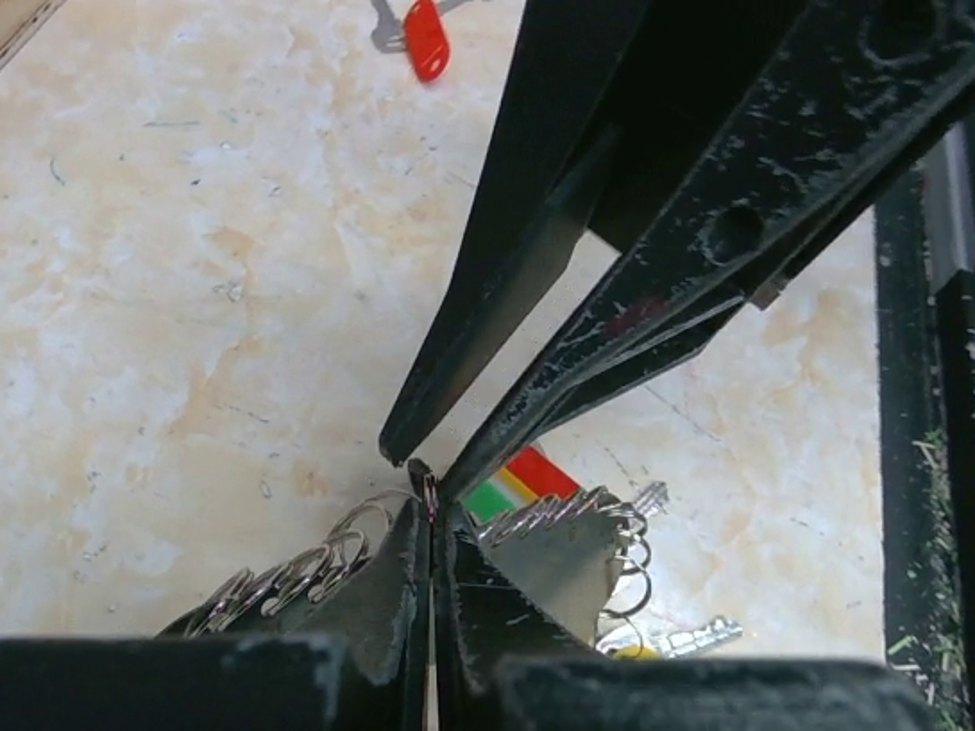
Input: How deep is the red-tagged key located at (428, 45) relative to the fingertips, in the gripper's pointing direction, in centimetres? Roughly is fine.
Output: 29 cm
